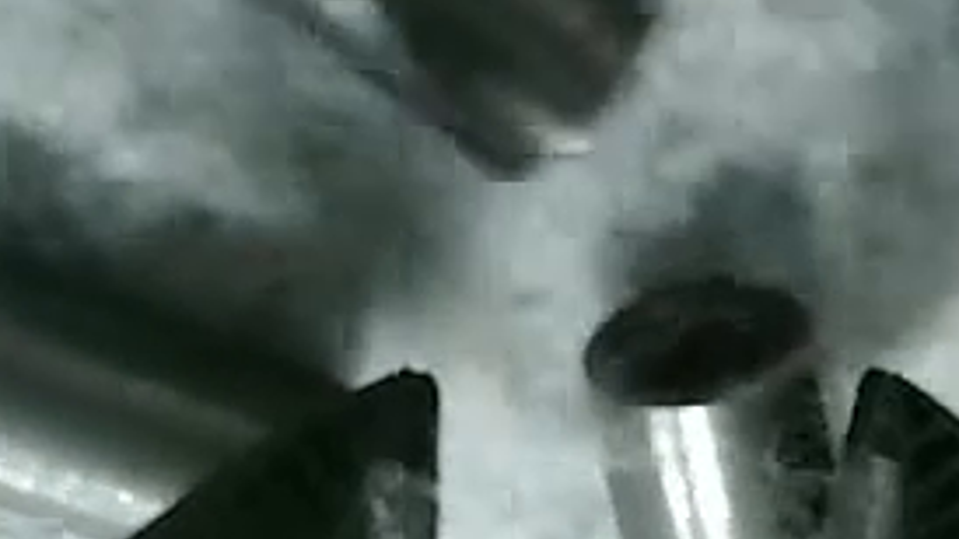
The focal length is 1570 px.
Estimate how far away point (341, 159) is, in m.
0.123
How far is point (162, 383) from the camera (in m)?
0.122
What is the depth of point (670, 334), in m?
0.124
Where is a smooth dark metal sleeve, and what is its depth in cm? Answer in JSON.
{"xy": [57, 397], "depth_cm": 11.9}
